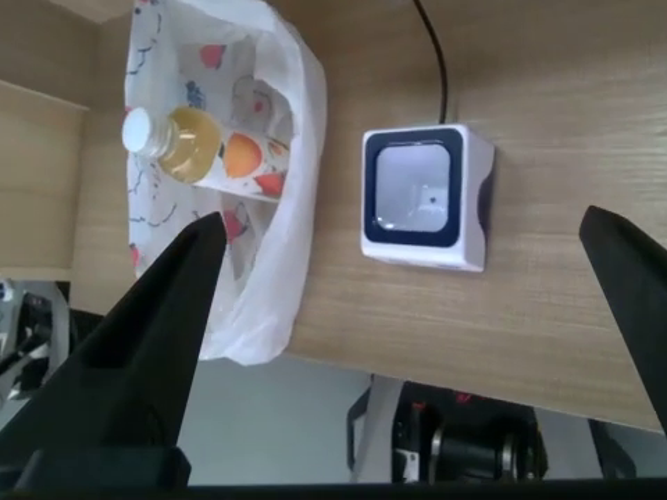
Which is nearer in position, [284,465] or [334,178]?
[334,178]

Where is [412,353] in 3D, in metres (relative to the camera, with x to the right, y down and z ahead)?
(0.071, 0.092, 0.397)

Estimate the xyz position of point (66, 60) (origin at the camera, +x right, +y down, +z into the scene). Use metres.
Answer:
(-0.402, -0.287, 0.709)

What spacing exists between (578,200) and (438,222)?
0.352ft

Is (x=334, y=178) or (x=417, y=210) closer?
(x=417, y=210)

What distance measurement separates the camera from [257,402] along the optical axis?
146.1 cm

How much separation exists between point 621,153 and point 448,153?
0.125 metres

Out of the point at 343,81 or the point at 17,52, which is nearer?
the point at 343,81

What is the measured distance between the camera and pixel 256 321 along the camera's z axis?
16.88 inches

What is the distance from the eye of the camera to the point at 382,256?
1.179 ft

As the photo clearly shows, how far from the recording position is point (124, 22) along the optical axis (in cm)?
70.9

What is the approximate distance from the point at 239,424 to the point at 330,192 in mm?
1246

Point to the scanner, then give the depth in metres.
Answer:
[425,195], 0.337 metres

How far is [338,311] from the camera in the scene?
0.445 meters

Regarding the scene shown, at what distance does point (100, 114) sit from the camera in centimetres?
73.1

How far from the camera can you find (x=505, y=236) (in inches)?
14.04

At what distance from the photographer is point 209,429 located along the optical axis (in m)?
1.576

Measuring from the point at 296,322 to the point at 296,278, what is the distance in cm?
5.2
